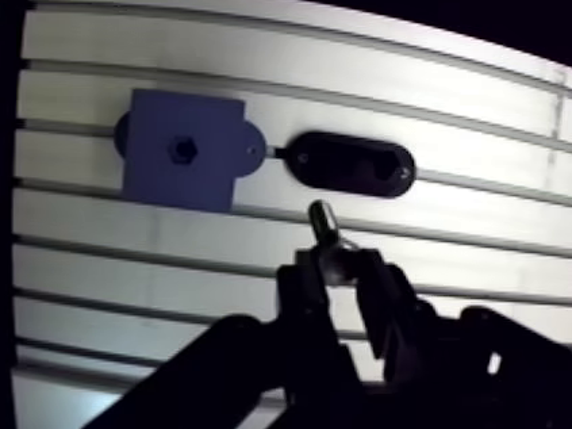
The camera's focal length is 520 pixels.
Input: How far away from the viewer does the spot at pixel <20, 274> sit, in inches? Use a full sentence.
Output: The spot at pixel <20, 274> is at a depth of 16.1 in.
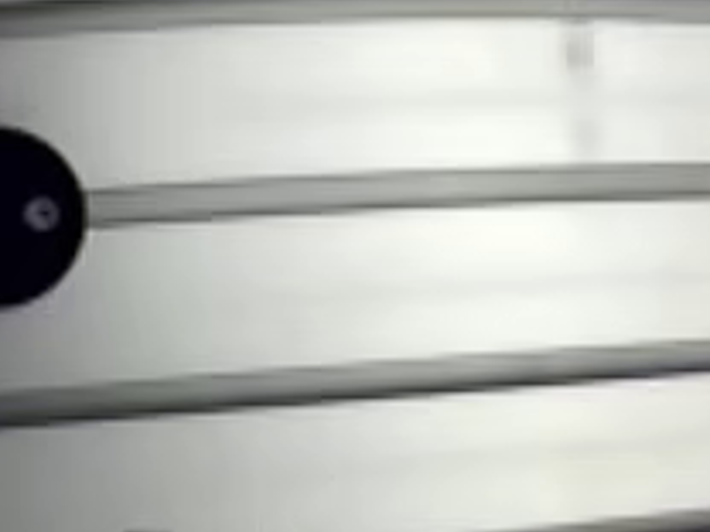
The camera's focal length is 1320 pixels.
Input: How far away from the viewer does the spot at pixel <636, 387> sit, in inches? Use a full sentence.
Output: The spot at pixel <636, 387> is at a depth of 14.6 in.
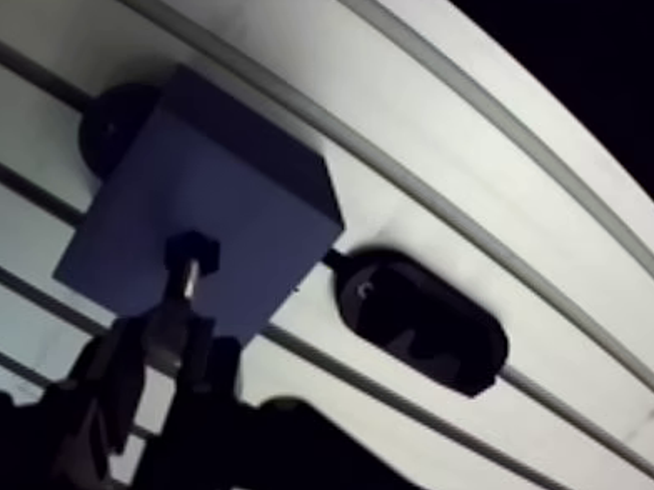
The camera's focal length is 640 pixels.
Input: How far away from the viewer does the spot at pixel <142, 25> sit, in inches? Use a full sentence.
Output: The spot at pixel <142, 25> is at a depth of 9.5 in.
